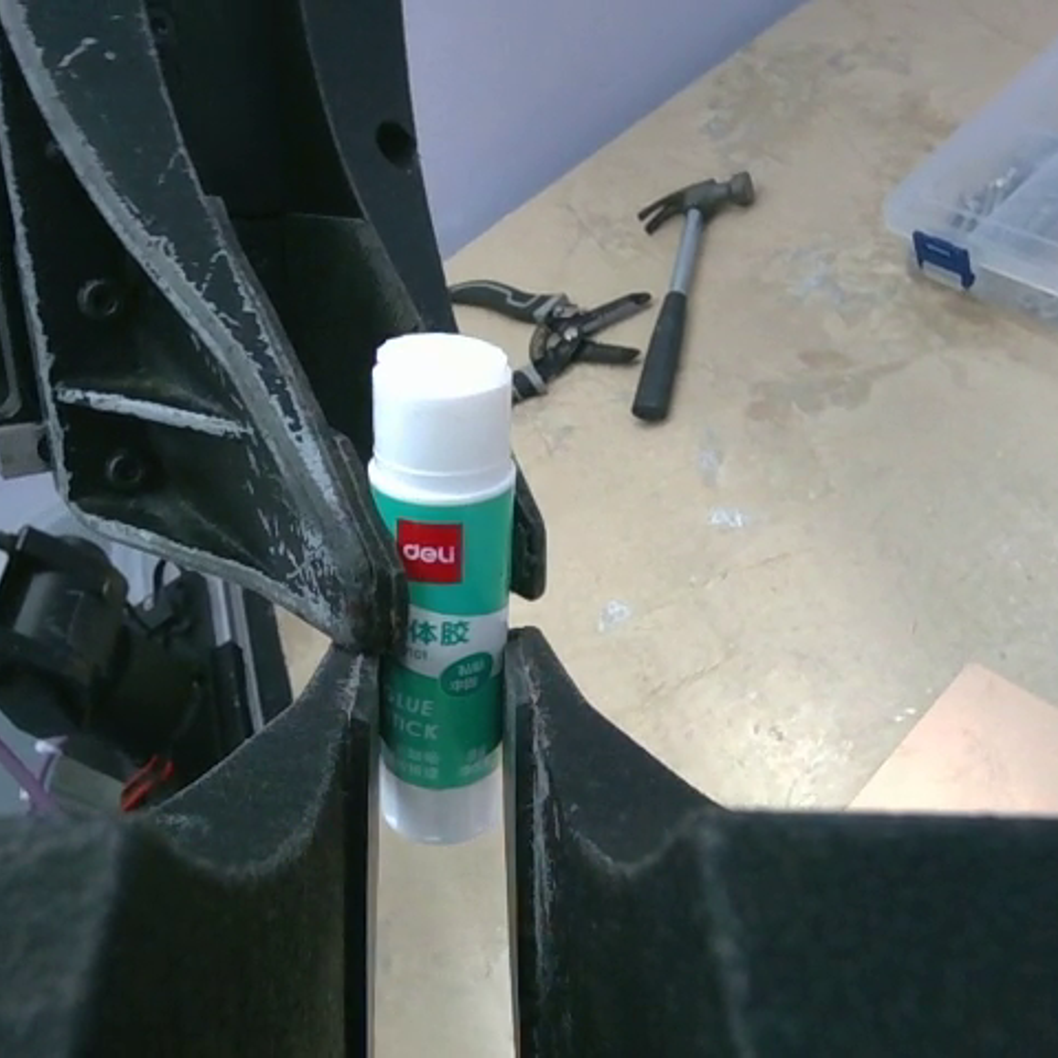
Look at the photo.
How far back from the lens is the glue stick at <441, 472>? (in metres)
0.12 metres or so.

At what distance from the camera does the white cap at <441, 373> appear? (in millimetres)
The depth is 118 millimetres.

